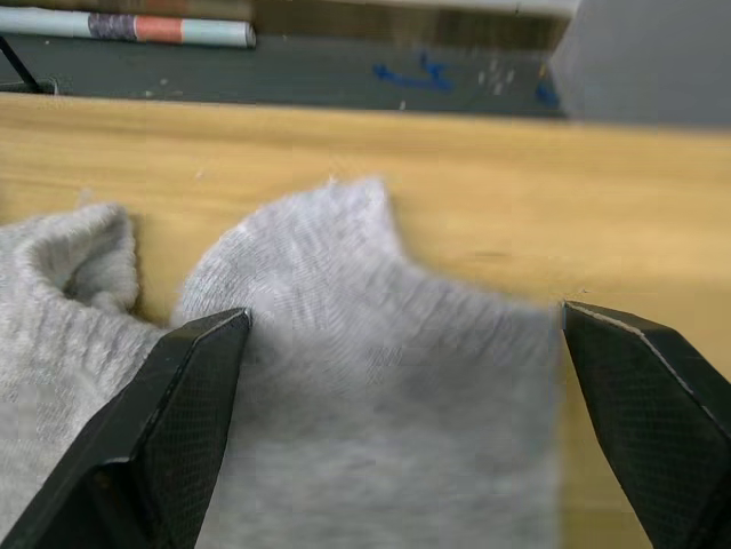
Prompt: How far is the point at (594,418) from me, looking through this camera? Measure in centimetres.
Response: 9 centimetres.

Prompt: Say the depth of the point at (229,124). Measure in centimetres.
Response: 12 centimetres.

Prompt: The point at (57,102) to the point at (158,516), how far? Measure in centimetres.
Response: 12 centimetres.

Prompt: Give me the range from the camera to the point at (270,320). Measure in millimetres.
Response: 100 millimetres.

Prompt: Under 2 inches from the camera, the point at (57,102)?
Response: No.

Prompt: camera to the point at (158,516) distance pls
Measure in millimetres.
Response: 62 millimetres.

